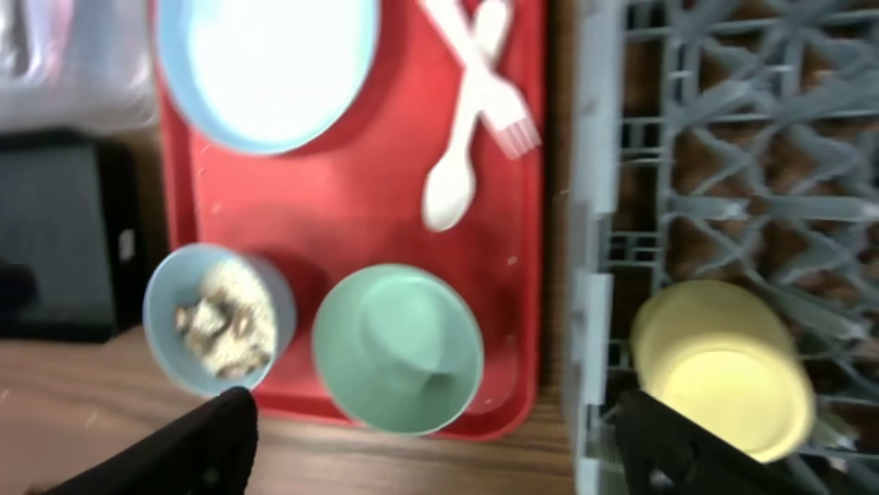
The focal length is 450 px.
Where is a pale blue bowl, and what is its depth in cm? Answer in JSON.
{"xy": [175, 282], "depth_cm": 35.1}
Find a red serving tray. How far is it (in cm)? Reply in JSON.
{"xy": [316, 206], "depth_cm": 35.1}
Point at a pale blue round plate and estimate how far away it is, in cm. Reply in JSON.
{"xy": [267, 59], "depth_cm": 34.2}
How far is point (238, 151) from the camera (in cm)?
36.1
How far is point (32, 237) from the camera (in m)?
0.427
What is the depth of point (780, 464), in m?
0.272
